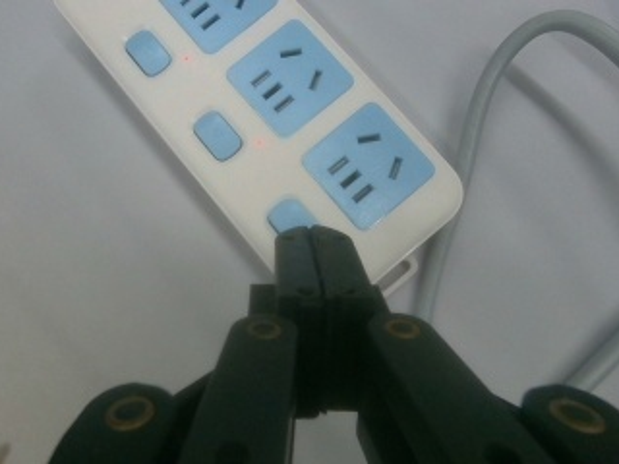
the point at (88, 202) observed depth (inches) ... 7
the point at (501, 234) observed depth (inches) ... 7
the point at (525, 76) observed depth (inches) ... 7
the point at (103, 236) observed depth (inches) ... 7
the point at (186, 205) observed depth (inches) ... 7
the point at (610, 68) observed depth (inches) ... 7
